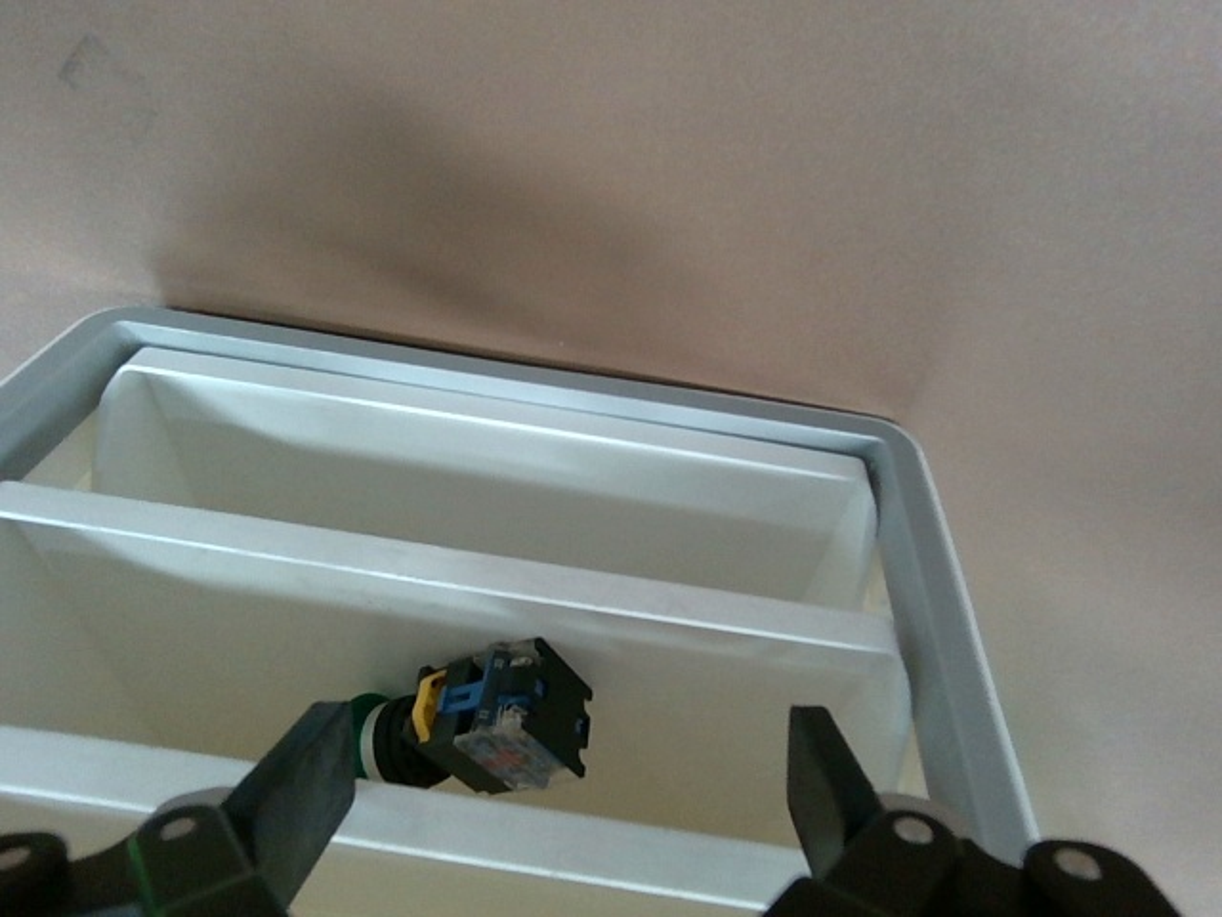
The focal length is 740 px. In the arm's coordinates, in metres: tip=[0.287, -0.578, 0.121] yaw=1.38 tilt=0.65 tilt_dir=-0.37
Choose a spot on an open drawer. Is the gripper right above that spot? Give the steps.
Open drawer: pixel (497, 572)
Going straight down, the gripper lands at: (597, 593)
Offset right in the image ≈ -0.028 m
Offset up in the image ≈ 0.004 m
Image right, in the arm's axes = (cos(yaw), sin(yaw)) = (cos(1.38), sin(1.38)) = (0.190, 0.982)
Image up, in the arm's axes = (-sin(yaw), cos(yaw)) = (-0.982, 0.190)
Move = offset right * image right + offset up * image up = -0.028 * (0.190, 0.982) + 0.004 * (-0.982, 0.190) = (-0.009, -0.027) m
New position = tip + move = (0.287, -0.578) + (-0.009, -0.027) = (0.278, -0.605) m
Distance to move = sqrt((-0.009)^2 + (-0.027)^2) = 0.028 m
Lined up (within 0.02 m)? 0.028 >= 0.02, so no
